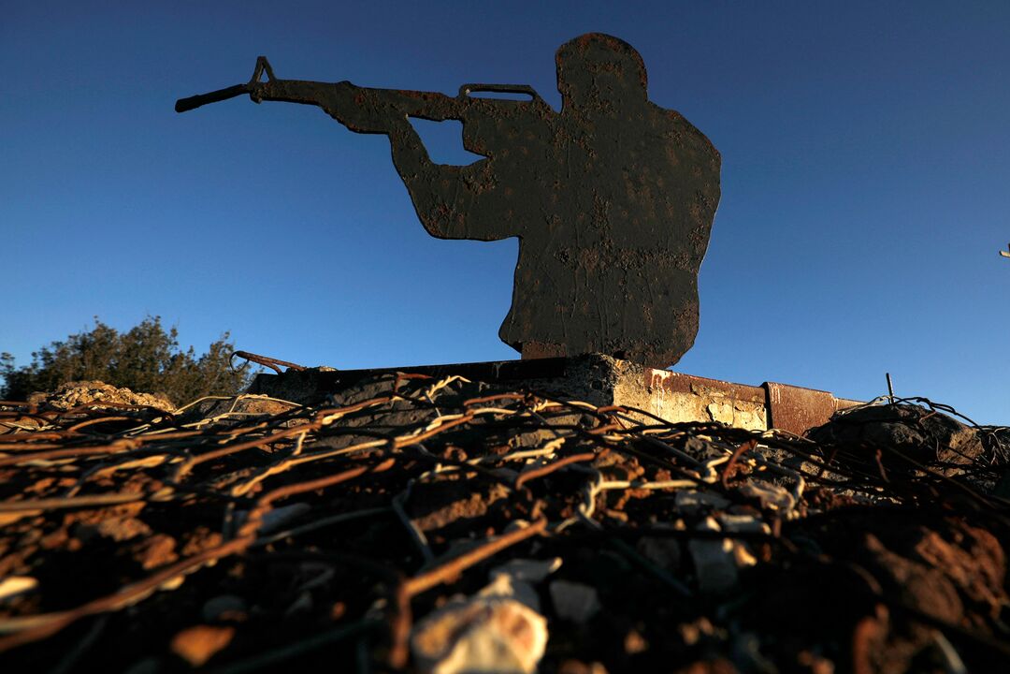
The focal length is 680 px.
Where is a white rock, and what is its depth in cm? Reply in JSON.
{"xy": [714, 562], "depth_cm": 47.8}
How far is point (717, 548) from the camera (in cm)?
48.7
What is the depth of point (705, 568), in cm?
47.8
